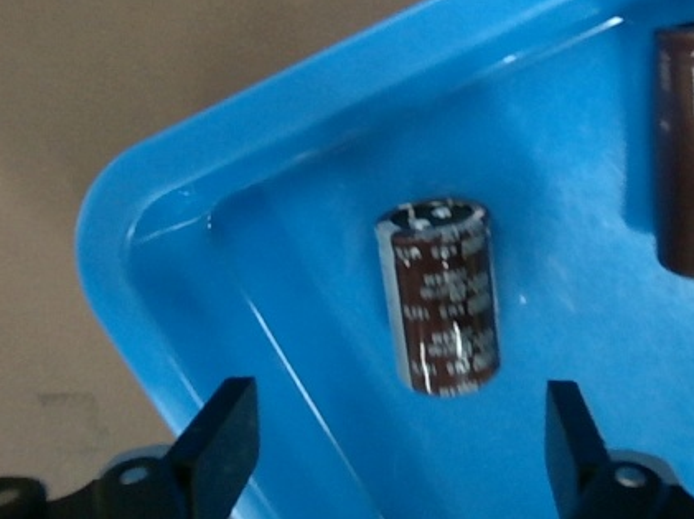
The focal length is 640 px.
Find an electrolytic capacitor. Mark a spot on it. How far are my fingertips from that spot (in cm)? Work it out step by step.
Where the fingertips would meet: pixel (400, 426), depth ≈ 16.4 cm
Electrolytic capacitor: pixel (432, 239), depth ≈ 15.2 cm
Ahead = object depth − fingertip depth = 15.2 − 16.4 = -1.2 cm
Right of the fingertips ≈ 0.8 cm
Down from the fingertips ≈ -4.9 cm
Distance = √(ahead² + right² + down²) = √((-1.2)² + 0.8² + (-4.9)²) = 5.1 cm
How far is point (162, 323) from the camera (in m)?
0.171
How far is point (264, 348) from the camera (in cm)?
19.5
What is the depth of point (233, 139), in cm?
14.8
